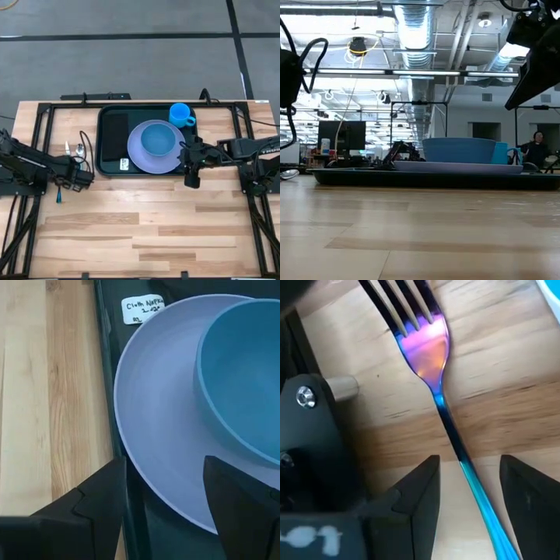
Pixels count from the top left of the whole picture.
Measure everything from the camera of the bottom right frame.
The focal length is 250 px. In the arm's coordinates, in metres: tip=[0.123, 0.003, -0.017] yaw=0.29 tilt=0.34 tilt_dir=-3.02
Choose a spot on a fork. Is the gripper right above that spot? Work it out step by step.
Fork: pixel (427, 346)
Spot straight below the gripper: (473, 466)
Offset right in the image ≈ -0.022 m
Offset up in the image ≈ 0.050 m
Image right, in the arm's axes = (cos(yaw), sin(yaw)) = (cos(0.29), sin(0.29)) = (0.958, 0.286)
Image up, in the arm's axes = (-sin(yaw), cos(yaw)) = (-0.286, 0.958)
Move = offset right * image right + offset up * image up = -0.022 * (0.958, 0.286) + 0.050 * (-0.286, 0.958) = (-0.035, 0.042) m
New position = tip + move = (0.123, 0.003) + (-0.035, 0.042) = (0.088, 0.045) m
Distance to move = sqrt((-0.035)^2 + 0.042^2) = 0.055 m
Lined up (within 0.02 m)? 0.055 >= 0.02, so no
